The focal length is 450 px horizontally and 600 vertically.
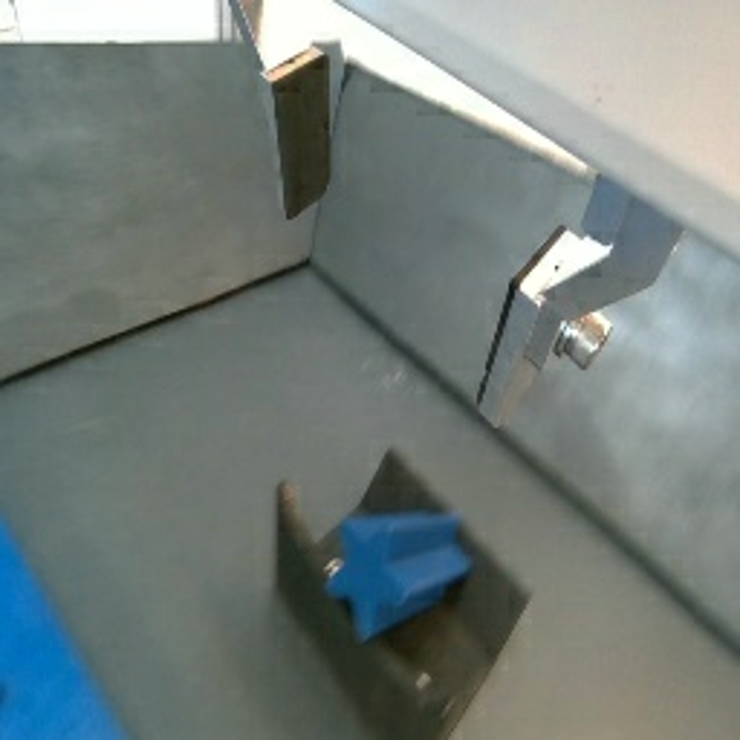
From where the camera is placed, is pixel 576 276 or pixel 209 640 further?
pixel 209 640

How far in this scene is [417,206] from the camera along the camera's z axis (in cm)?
50.4

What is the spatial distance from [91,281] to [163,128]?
142 millimetres

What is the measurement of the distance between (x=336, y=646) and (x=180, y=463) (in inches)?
6.63

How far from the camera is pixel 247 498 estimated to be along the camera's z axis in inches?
13.21

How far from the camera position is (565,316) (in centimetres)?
10.0

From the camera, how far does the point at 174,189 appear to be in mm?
461

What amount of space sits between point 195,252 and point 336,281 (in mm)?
156

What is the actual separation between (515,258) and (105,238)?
39.0cm

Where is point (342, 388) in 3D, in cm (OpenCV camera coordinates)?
(-1.8, 1.1, 42.8)

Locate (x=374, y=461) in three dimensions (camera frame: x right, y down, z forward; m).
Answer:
(0.011, 0.055, 0.377)

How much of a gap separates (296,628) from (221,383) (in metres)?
0.19

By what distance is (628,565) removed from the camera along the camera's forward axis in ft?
1.14

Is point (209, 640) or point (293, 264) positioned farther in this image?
point (293, 264)

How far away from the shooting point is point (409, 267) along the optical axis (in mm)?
490

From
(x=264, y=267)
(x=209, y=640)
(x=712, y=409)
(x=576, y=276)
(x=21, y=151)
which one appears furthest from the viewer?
(x=264, y=267)

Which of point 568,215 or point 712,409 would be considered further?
point 568,215

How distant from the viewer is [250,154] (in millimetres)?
515

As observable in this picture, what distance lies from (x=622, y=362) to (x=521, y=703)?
0.749ft

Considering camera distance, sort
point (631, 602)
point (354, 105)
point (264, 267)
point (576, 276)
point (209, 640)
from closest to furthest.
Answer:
point (576, 276) → point (209, 640) → point (631, 602) → point (264, 267) → point (354, 105)

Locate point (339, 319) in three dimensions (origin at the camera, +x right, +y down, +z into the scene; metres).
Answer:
(-0.024, -0.045, 0.500)

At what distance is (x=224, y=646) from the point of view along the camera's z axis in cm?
26.8

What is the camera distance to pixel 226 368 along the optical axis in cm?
42.3
